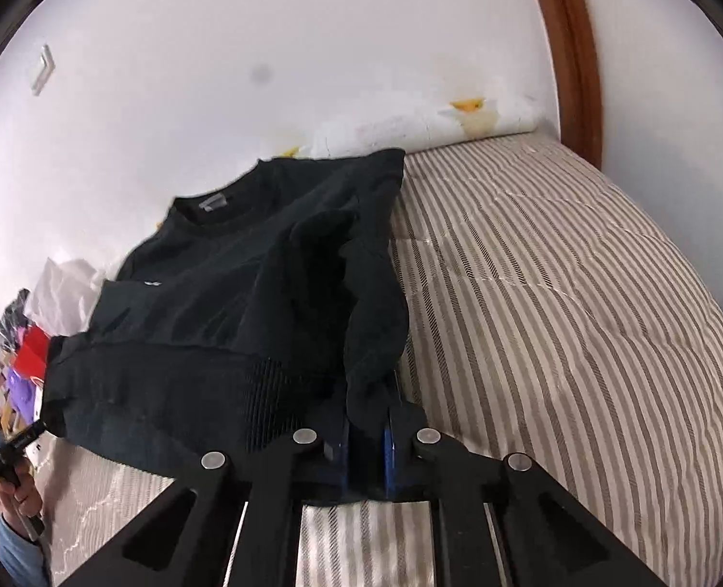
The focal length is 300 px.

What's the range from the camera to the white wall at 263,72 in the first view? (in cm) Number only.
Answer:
29.0
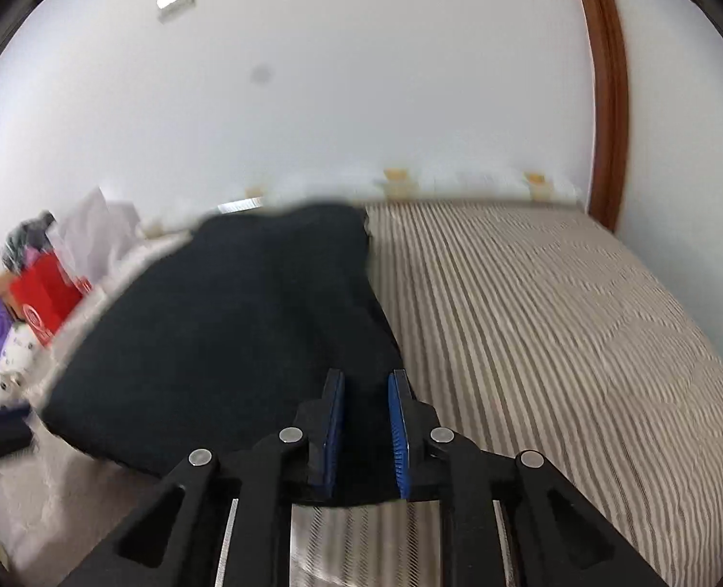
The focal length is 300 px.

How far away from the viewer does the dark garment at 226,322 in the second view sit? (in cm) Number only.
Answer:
17.7
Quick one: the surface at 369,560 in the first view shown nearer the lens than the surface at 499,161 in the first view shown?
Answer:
yes
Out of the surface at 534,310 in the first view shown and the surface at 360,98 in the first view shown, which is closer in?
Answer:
surface at 534,310 in the first view shown
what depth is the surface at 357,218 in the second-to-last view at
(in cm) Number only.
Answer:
18.9
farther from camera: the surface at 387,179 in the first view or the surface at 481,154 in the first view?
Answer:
surface at 481,154 in the first view
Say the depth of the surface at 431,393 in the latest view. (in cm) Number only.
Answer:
18.4
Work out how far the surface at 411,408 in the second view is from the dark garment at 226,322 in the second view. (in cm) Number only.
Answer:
13.5
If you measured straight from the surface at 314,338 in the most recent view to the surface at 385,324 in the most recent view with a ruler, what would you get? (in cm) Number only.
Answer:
4.0
